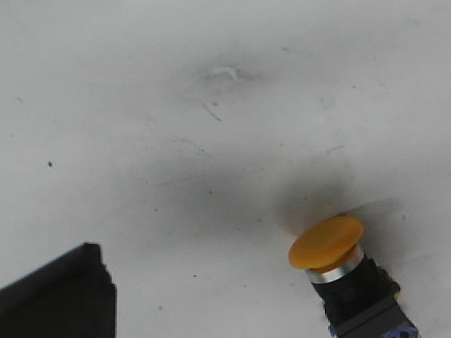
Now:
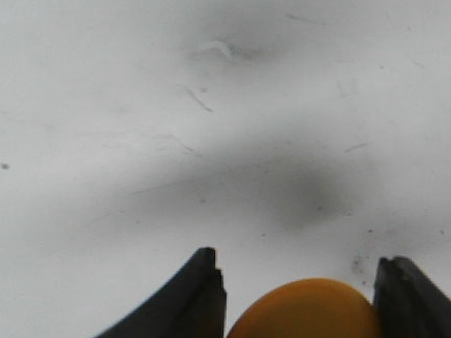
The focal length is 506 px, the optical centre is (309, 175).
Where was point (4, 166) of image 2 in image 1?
[50, 164]
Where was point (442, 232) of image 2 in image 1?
[403, 217]
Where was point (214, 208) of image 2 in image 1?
[221, 198]
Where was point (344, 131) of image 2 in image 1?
[325, 137]
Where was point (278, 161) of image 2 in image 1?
[273, 160]
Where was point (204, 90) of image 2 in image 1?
[214, 103]
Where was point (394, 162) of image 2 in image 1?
[364, 161]
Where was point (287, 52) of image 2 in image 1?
[280, 74]
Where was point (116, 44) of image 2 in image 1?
[146, 67]
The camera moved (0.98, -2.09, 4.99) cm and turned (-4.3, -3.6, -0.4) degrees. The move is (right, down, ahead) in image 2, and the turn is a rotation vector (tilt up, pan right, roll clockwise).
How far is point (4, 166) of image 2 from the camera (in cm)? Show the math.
Same point in image 1: (50, 164)
Lens distortion: small
Without the rotation = (50, 164) rotated by (4.3, 3.6, 0.4) degrees = (88, 125)
Disparity in x = 88 − 4 = 84 px
Pixels from centre = 88 − 309 = -221 px
Depth = (focal length × move right − pixels from centre × move ahead) / disparity = (506 × 0.98 − (-221) × 4.99) / 84 = (495.88 − (-1102.79)) / 84 = 1598.67 / 84 = 19.0 cm
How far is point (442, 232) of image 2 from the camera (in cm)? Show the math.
Same point in image 1: (403, 217)
Lens distortion: small
Without the rotation = (403, 217) rotated by (4.3, 3.6, 0.4) degrees = (436, 180)
Disparity in y = 180 − 232 = -52 px
Pixels from centre = 180 − 175 = 5 px
Depth = (focal length × move down − pixels from centre × move ahead) / disparity = (506 × (-2.09) − 5 × 4.99) / (-52) = (-1057.54 − 24.95) / (-52) = -1082.49 / (-52) = 20.8 cm
